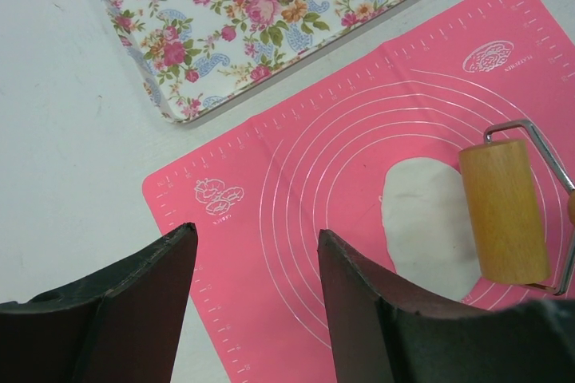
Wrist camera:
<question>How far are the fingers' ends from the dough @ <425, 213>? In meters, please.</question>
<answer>0.203 m</answer>
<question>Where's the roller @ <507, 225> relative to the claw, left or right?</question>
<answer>Right</answer>
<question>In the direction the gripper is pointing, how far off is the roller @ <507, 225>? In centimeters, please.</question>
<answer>4.4 cm</answer>
